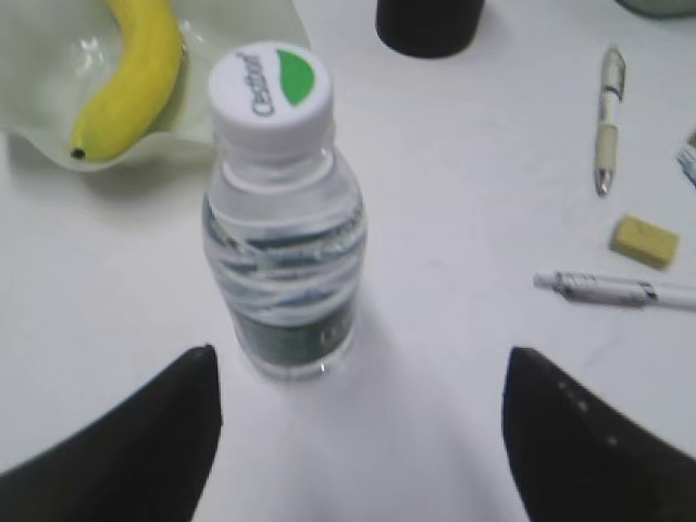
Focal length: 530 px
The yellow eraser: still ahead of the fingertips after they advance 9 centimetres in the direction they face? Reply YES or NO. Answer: YES
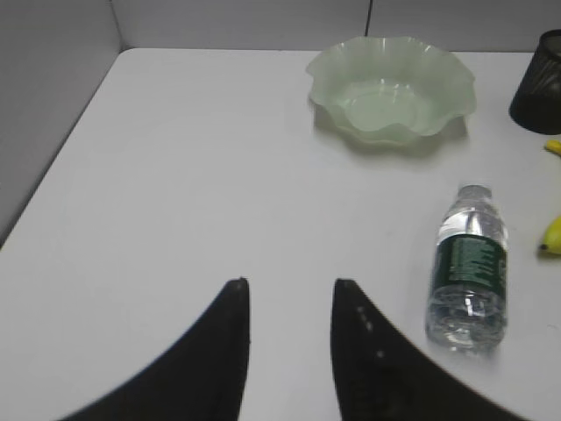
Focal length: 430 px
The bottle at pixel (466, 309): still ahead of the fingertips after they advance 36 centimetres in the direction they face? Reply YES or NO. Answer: NO
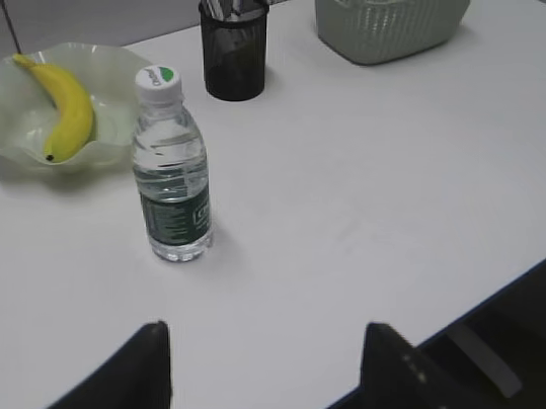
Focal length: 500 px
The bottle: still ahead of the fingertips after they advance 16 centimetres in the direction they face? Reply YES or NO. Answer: YES
